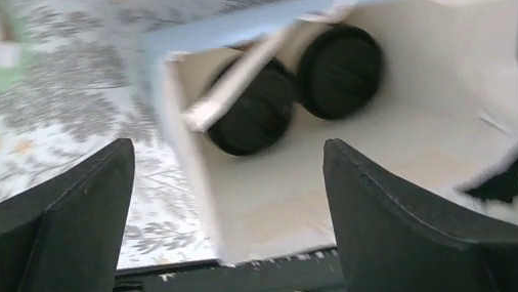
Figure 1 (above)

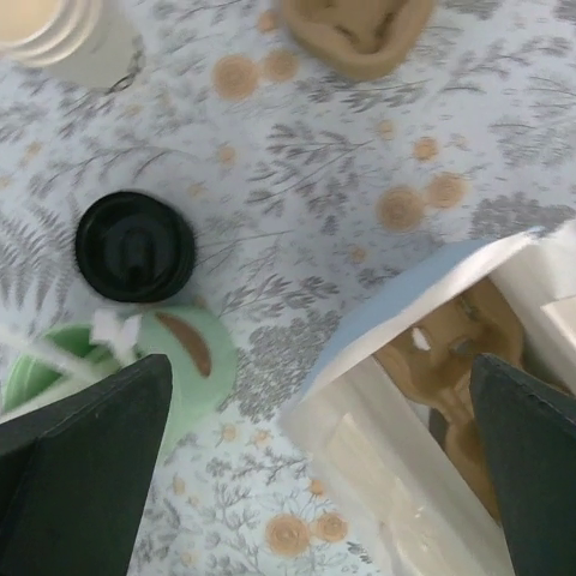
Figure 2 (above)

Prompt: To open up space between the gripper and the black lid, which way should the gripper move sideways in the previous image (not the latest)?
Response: Left

